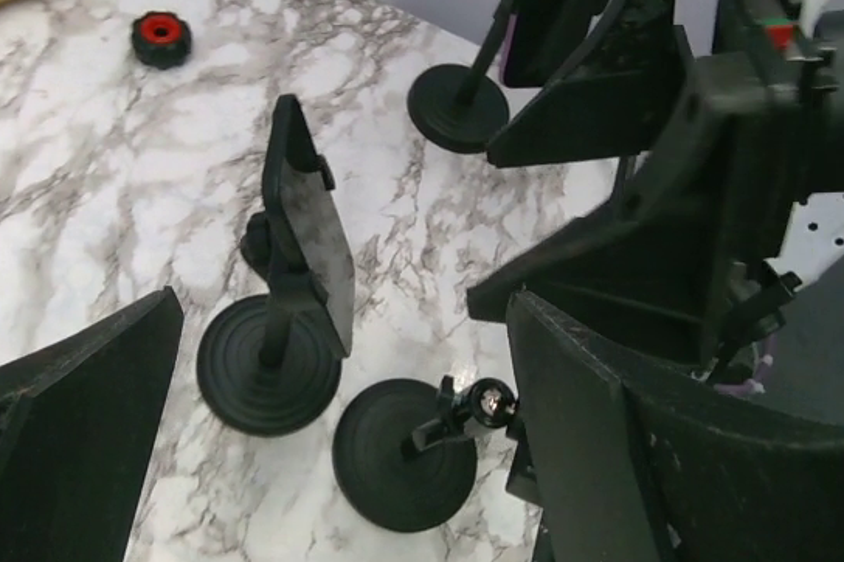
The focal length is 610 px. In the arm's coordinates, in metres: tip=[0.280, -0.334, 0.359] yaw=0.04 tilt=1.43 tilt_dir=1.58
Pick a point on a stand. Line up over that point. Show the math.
Stand: pixel (404, 464)
Spot straight below the gripper: (266, 503)
Offset right in the picture ≈ 0.097 m
Offset up in the picture ≈ 0.027 m
Picture right, in the arm's axes = (cos(yaw), sin(yaw)) = (cos(0.04), sin(0.04)) = (0.999, 0.040)
Picture up, in the arm's axes = (-sin(yaw), cos(yaw)) = (-0.040, 0.999)
Move = offset right * picture right + offset up * picture up = 0.097 * (0.999, 0.040) + 0.027 * (-0.040, 0.999) = (0.096, 0.031) m
New position = tip + move = (0.280, -0.334) + (0.096, 0.031) = (0.376, -0.303) m
Distance to move = sqrt(0.096^2 + 0.031^2) = 0.101 m
Already lined up (within 0.02 m)? 0.101 >= 0.02, so no
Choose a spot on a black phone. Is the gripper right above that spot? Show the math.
Black phone: pixel (297, 180)
Spot straight below the gripper: (266, 503)
Offset right in the picture ≈ -0.009 m, after correcting for the viewing angle (in raw pixels, the point is right of the landing spot)
Offset up in the picture ≈ 0.102 m
Picture right, in the arm's axes = (cos(yaw), sin(yaw)) = (cos(0.04), sin(0.04)) = (0.999, 0.040)
Picture up, in the arm's axes = (-sin(yaw), cos(yaw)) = (-0.040, 0.999)
Move = offset right * picture right + offset up * picture up = -0.009 * (0.999, 0.040) + 0.102 * (-0.040, 0.999) = (-0.013, 0.102) m
New position = tip + move = (0.280, -0.334) + (-0.013, 0.102) = (0.267, -0.232) m
Distance to move = sqrt((-0.013)^2 + 0.102^2) = 0.103 m
Lined up (within 0.02 m)? 0.103 >= 0.02, so no
